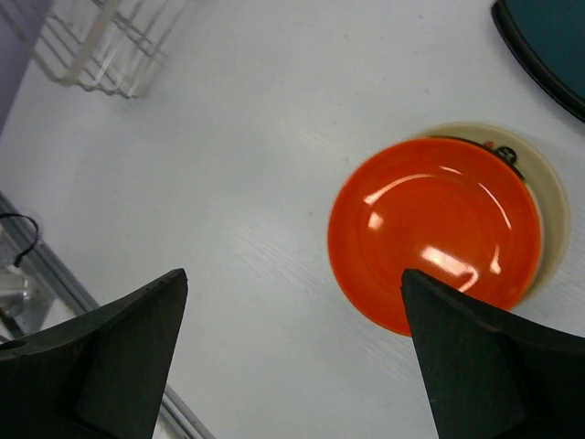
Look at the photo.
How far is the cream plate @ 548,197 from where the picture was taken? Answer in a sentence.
The depth is 24.1 cm.
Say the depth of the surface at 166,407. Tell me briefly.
42.2 cm.
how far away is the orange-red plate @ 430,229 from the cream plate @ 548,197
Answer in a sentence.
The distance is about 8.2 cm.
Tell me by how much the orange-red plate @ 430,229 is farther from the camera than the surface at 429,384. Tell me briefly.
About 16.6 cm.
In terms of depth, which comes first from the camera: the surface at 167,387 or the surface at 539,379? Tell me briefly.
Should be the surface at 539,379.
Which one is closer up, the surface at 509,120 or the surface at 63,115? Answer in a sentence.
I'd say the surface at 509,120.
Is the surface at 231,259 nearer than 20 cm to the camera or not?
No
